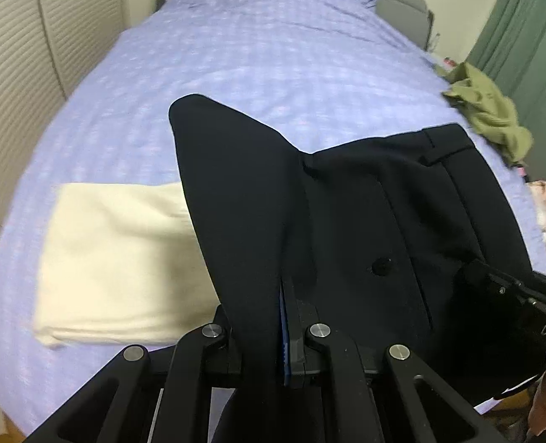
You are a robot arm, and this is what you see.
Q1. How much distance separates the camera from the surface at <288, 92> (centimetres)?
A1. 56

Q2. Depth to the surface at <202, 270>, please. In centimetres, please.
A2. 30

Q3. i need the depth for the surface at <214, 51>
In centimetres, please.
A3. 63

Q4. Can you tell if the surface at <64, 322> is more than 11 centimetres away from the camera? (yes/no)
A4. yes

